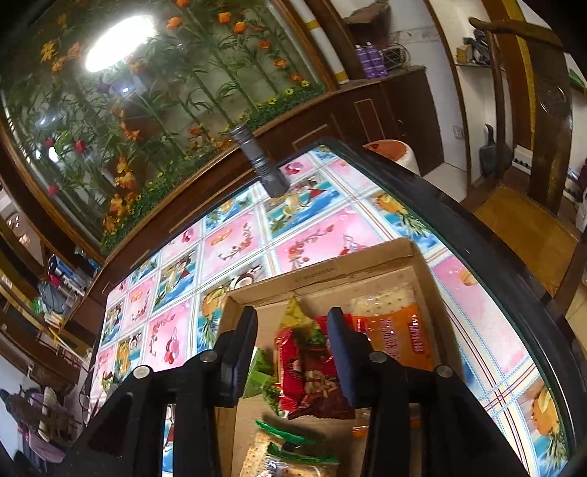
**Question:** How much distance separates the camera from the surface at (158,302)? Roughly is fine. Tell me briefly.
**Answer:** 39 cm from the camera.

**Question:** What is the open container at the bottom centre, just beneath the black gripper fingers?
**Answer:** A cardboard box

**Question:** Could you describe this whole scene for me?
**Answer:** Two black gripper fingers reach over an open cardboard box holding colourful packets, set on a table with a bright floral and fruit patterned covering. Behind the table is a dark wood-trimmed piece with a large panel of flowers and greenery, and a wooden chair stands to the right. The room looks homely and a bit cluttered, with assorted items around the edges.

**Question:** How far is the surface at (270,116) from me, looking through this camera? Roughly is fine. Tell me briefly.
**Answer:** About 111 cm from the camera.

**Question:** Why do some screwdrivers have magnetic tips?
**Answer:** A magnetic tip holds a steel screw in place so it is less likely to drop while you position it.

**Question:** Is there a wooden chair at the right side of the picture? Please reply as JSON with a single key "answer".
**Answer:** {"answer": "yes"}

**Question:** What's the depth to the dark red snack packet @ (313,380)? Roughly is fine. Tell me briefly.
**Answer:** The camera is 14 cm from the dark red snack packet @ (313,380).

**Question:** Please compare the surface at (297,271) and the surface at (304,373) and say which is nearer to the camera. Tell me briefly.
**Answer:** The surface at (304,373) is the nearer one.

